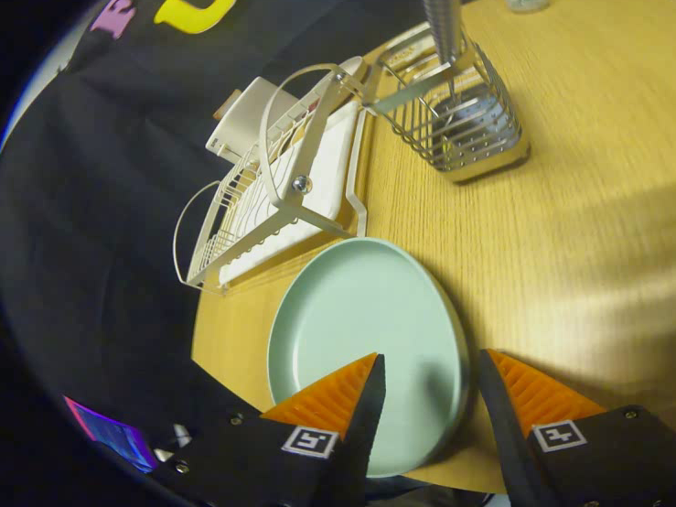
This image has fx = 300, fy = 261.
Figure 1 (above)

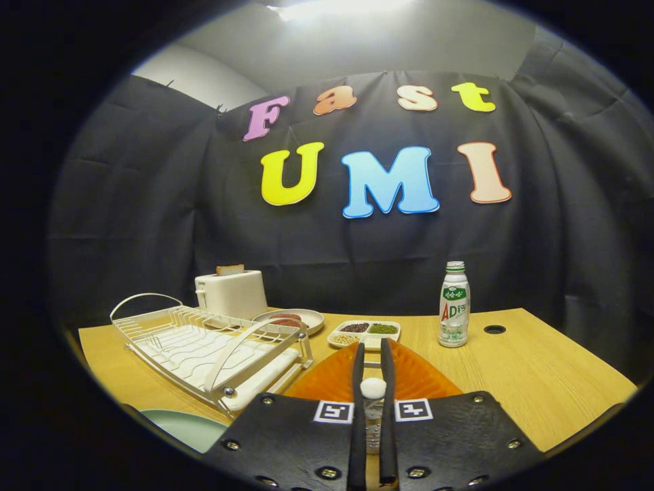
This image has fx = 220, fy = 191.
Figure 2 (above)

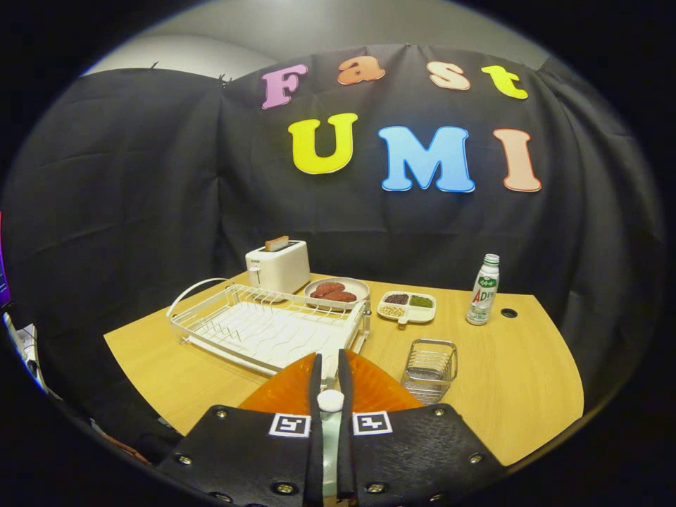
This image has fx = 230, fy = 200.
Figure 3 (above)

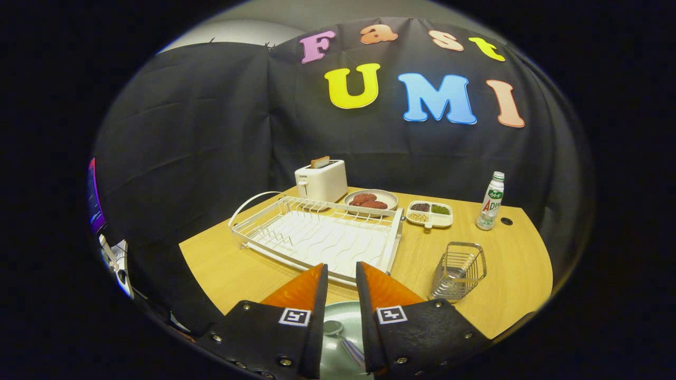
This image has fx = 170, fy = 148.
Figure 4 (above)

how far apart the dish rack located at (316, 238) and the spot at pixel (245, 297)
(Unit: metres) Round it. Around 0.25 m, point to point.
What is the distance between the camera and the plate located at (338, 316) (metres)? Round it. Its depth is about 0.20 m.
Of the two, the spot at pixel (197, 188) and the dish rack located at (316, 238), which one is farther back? The spot at pixel (197, 188) lies farther out.
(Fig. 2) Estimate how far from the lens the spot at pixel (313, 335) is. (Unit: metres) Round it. Maybe 0.48 m.
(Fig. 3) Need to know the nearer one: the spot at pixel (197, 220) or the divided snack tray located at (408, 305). The divided snack tray located at (408, 305) is in front.
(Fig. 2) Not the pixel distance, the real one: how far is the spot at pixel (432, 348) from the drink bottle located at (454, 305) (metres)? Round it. Around 0.11 m, point to point.
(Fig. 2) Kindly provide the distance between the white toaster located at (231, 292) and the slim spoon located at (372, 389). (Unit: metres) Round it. Just about 0.55 m.
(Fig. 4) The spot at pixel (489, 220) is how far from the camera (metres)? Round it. I'd estimate 0.35 m.
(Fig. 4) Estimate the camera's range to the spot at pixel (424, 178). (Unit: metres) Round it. The depth is 0.70 m.
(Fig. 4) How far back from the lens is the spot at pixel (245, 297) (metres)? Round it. It's about 0.24 m away.
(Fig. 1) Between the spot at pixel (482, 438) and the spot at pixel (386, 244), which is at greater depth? I'd go with the spot at pixel (386, 244).
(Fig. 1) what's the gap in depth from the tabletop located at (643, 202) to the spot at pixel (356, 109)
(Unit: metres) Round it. The spot at pixel (356, 109) sits 0.26 m further back.
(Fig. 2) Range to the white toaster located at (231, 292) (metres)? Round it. Roughly 0.55 m.
